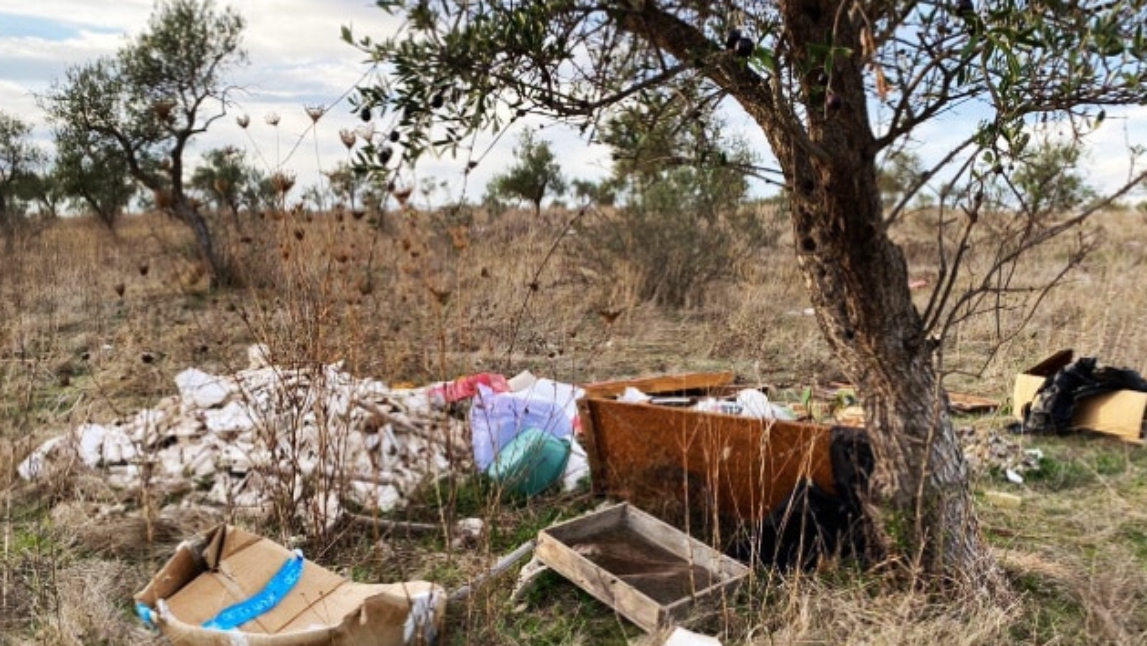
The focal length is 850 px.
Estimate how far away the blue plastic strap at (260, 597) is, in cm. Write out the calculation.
Edge pixels: (206, 629), (302, 554)
True size: about 45.7 cm
Apparent size = sqrt((302 - 206)^2 + (629 - 554)^2) = 122 px
Depth = focal length * true size / apparent size = 850 * 45.7 / 122 = 318.4 cm
